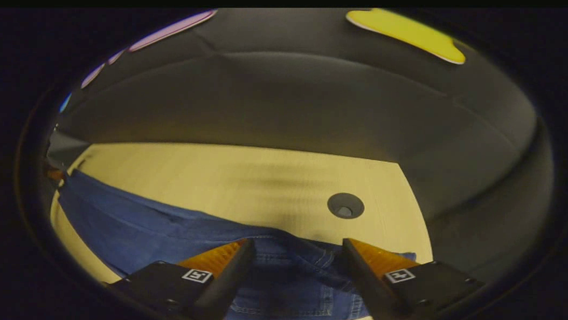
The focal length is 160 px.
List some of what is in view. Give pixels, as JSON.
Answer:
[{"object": "jeans", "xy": [139, 227]}]

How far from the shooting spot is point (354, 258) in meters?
0.091

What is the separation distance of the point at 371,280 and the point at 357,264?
0.027m

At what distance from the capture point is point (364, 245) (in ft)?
0.349

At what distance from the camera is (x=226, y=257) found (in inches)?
3.78

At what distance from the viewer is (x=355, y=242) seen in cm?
11.7

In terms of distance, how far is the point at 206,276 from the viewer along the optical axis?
0.059 meters

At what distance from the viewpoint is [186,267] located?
0.066m

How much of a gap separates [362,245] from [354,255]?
18mm

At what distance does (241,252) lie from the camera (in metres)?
0.106

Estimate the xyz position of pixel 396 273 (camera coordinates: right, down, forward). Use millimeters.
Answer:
(65, 70, 51)

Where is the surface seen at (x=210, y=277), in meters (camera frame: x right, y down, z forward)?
(-0.045, 0.072, 0.060)

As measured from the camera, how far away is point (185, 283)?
4.6 centimetres

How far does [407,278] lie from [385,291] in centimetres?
1.7
